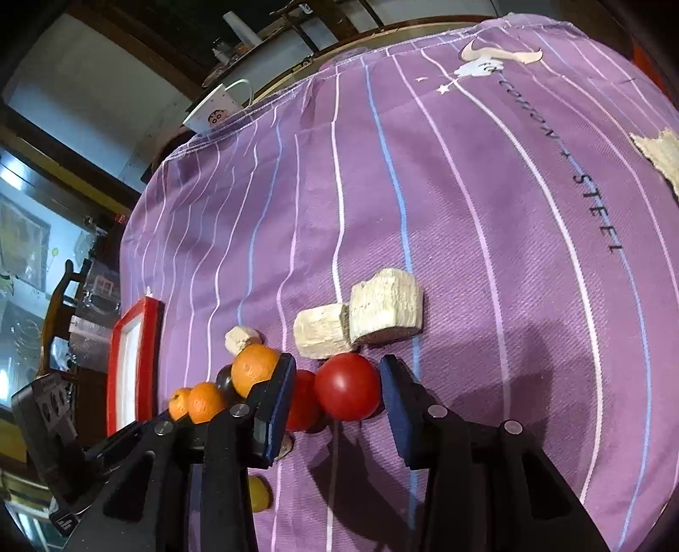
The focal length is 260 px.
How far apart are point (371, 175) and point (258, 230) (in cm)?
11.2

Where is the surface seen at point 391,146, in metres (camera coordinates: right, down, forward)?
(0.043, -0.111, 0.173)

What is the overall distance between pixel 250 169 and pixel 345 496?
33.8 cm

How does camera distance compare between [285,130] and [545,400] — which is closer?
[545,400]

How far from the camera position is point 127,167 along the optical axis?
1244 millimetres

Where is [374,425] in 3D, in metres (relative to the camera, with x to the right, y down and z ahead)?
(0.019, 0.066, 0.117)

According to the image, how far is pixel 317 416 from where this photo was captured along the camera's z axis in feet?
0.406

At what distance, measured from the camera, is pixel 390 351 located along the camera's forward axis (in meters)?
0.127

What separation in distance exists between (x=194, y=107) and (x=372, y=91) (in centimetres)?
148.6

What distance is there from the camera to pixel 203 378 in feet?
0.652

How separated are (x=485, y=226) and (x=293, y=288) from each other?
125mm

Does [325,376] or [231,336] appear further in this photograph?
[231,336]

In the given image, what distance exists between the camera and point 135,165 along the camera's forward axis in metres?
1.266

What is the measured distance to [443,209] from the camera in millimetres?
137

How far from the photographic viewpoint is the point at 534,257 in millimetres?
98

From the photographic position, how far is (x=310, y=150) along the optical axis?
215mm

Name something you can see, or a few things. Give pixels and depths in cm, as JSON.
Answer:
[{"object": "tray", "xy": [148, 361], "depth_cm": 24.5}, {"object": "purple striped cloth", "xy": [467, 212], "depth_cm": 12.9}, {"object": "oranges", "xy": [255, 367], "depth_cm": 13.9}, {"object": "tomato", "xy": [346, 386], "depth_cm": 10.6}]

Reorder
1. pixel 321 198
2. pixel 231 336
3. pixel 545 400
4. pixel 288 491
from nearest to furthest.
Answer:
pixel 545 400
pixel 288 491
pixel 231 336
pixel 321 198
